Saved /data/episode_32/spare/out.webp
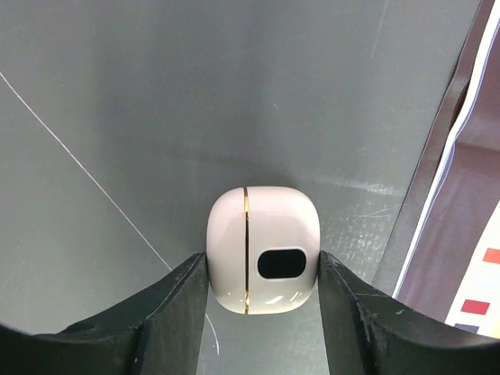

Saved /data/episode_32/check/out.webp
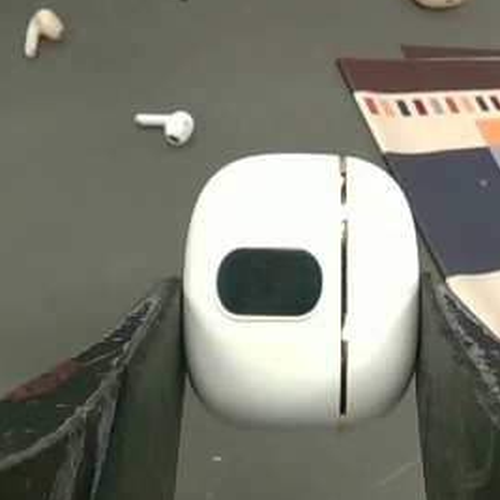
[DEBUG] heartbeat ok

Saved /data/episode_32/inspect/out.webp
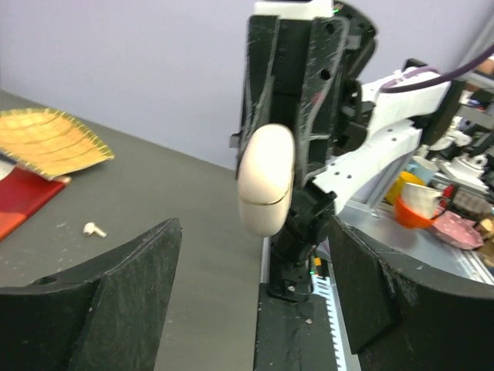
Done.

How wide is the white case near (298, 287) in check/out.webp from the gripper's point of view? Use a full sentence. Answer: The real-world width of the white case near (298, 287) in check/out.webp is close to 4.2 cm.
